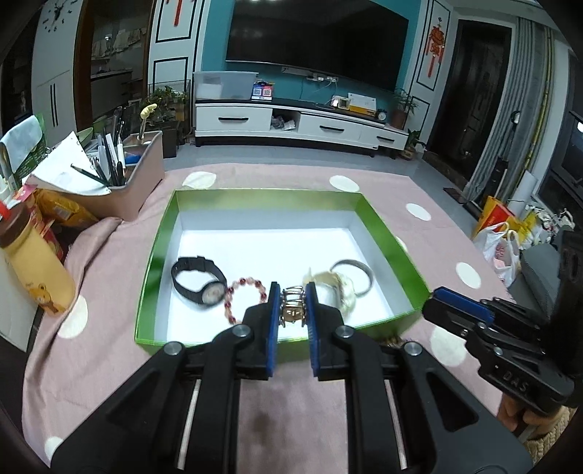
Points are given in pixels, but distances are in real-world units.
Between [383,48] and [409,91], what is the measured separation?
610mm

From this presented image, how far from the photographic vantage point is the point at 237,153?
5.272 ft

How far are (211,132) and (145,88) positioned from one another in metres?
0.826

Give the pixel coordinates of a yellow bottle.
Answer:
(33, 263)

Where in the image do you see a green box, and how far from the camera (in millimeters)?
(157, 252), 195 millimeters

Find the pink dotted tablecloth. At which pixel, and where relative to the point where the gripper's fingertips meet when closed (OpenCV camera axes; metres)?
[292,401], offset (0.001, 0.124, 0.035)

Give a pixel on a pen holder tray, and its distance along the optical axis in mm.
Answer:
[141, 182], 319 mm

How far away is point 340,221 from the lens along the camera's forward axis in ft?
1.180

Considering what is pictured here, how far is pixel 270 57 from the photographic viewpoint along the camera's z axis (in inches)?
57.32

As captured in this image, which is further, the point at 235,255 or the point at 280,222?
the point at 280,222

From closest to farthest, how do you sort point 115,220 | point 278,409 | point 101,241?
point 278,409 < point 101,241 < point 115,220

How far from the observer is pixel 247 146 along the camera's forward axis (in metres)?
1.744

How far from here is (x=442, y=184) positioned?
197.0cm

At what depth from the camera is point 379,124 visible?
71.74 inches

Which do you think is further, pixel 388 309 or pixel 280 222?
pixel 280 222

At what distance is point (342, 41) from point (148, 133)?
6.511 ft

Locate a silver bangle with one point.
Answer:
(355, 274)

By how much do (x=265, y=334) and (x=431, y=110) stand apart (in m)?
3.050

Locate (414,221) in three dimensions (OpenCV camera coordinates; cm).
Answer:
(27.1, -2.2, 44.1)

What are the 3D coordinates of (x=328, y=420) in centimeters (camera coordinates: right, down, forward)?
(3.5, 17.8, 15.3)

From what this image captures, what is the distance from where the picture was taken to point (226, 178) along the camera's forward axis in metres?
0.435

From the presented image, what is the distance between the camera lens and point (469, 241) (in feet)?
1.402

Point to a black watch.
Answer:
[199,279]
